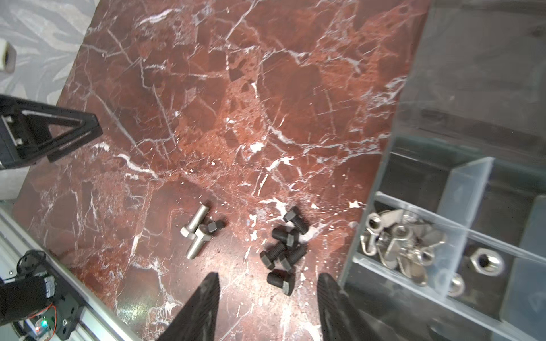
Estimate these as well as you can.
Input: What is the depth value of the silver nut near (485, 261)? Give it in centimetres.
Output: Its depth is about 19.5 centimeters.
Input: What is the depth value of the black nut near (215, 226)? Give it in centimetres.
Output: Its depth is about 27.7 centimeters.
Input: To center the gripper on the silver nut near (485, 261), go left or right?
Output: Hmm, right.
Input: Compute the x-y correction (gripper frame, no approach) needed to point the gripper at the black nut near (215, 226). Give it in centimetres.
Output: It's 7.6 centimeters left and 10.2 centimeters down in the gripper's frame.
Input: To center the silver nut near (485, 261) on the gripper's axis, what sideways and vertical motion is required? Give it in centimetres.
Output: Go 22.2 centimeters right and 7.6 centimeters down.
